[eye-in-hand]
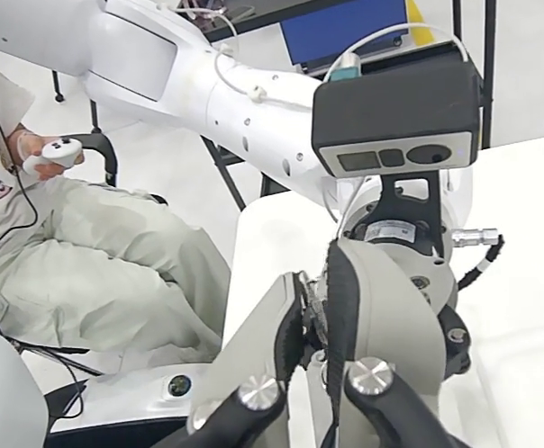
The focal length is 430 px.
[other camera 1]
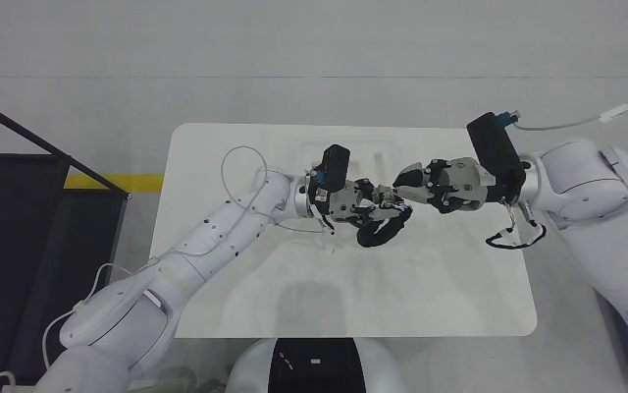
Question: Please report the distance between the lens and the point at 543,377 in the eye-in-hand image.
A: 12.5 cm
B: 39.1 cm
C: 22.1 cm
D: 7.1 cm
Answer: B

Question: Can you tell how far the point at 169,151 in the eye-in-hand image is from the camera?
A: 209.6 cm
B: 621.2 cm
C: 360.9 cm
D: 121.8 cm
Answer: A

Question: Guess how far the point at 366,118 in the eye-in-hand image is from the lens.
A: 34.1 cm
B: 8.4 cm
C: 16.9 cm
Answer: C

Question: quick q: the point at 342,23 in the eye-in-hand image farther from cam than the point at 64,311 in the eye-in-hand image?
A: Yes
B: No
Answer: A

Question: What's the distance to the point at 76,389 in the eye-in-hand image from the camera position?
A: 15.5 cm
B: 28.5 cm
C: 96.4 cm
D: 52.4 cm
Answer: C

